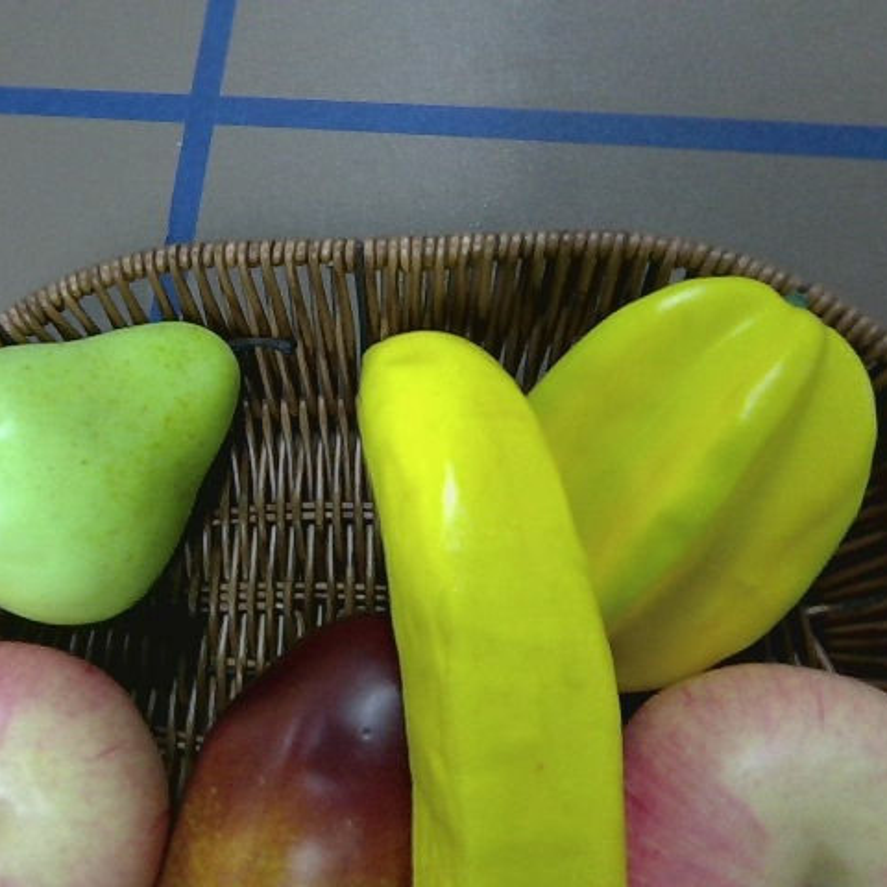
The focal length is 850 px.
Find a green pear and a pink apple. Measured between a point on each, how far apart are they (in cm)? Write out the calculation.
Green pear: pixel (45, 466), depth ≈ 18.9 cm
Pink apple: pixel (2, 765), depth ≈ 18.2 cm
Offset in the image plane ≈ 6.4 cm
Depth offset = 18.9 − 18.2 = 0.7 cm
Straight-line distance = √(offset in the image plane² + depth offset²) = √(6.4² + 0.7²) = 6.4 cm
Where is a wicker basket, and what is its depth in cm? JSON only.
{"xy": [278, 558], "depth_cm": 25.0}
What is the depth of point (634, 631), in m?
0.182
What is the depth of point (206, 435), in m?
0.222
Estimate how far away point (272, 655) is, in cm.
24.5
